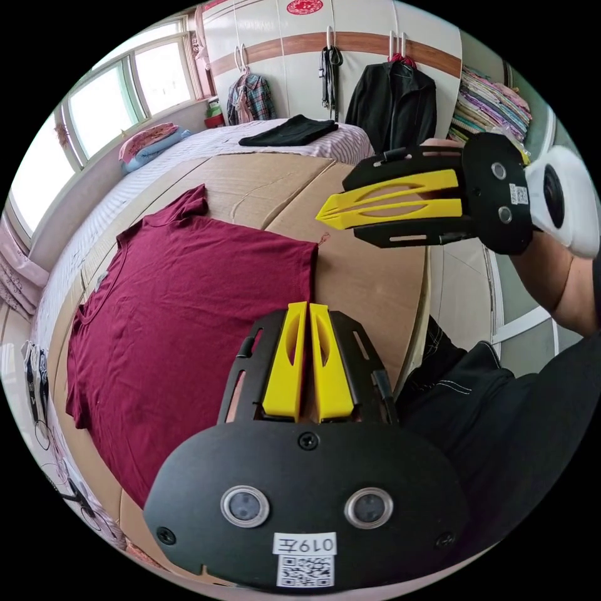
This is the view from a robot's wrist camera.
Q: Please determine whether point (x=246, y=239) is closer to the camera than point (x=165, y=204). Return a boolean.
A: true
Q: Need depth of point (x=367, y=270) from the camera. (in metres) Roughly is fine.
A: 0.30
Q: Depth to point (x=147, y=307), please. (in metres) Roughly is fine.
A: 0.28
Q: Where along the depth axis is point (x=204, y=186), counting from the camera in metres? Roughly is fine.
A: 0.44
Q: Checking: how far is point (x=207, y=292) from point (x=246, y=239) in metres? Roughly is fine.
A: 0.13
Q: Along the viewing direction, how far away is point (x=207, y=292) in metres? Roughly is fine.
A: 0.28
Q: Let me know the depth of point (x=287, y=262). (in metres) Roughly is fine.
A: 0.29
